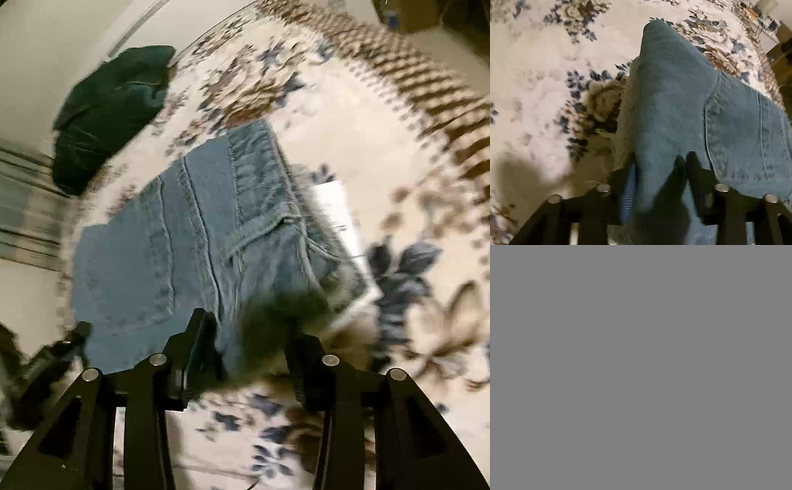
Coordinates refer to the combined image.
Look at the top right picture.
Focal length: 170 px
Operator: Compute the depth of the point at column 564, row 232 in camera coordinates.
Robot: The depth is 6.0 cm.
Operator: Say how far the point at column 660, row 172 is from the point at column 640, row 157.
Robot: Roughly 1.7 cm.
Operator: what's the real distance the point at column 564, row 232 to the point at column 746, row 64
Robot: Somewhere around 65.7 cm.
Operator: Compute the depth of the point at column 602, row 170 in camera coordinates.
Robot: Around 24.3 cm.
